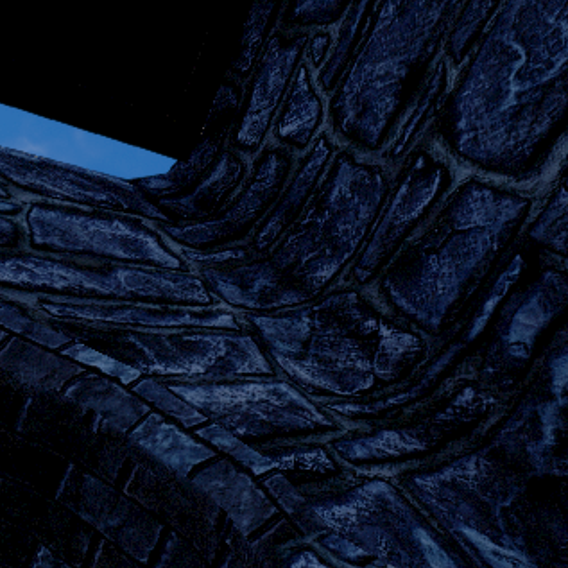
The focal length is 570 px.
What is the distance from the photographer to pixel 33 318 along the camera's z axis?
192cm

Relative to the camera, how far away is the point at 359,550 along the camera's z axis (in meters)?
1.40

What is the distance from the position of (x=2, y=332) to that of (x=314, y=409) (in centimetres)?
121

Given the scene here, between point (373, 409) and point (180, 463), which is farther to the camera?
point (373, 409)

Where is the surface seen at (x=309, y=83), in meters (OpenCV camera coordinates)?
(0.13, -1.14, 3.56)

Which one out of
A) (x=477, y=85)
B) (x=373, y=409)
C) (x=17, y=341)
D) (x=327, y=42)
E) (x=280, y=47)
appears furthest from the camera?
(x=280, y=47)

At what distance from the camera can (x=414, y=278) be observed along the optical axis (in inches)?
116

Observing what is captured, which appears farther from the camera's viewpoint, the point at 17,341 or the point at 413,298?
the point at 413,298

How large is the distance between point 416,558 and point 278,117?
2759mm

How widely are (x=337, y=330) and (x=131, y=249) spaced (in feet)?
3.71

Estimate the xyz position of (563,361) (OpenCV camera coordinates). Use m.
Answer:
(1.16, 0.34, 2.42)

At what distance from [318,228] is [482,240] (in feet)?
3.22

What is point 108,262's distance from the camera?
2.64m

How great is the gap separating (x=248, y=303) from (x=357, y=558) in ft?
5.84

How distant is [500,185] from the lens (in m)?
2.71

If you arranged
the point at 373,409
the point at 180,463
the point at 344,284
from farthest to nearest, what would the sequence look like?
1. the point at 344,284
2. the point at 373,409
3. the point at 180,463

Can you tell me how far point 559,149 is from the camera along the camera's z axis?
2.56 meters

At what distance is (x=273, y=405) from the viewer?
7.05ft

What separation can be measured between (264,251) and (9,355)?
213 centimetres

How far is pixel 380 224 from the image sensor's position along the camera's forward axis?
311 centimetres

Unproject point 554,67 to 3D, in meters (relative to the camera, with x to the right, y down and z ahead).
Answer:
(1.13, -0.88, 2.63)

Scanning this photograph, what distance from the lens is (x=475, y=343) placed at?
2.68 metres
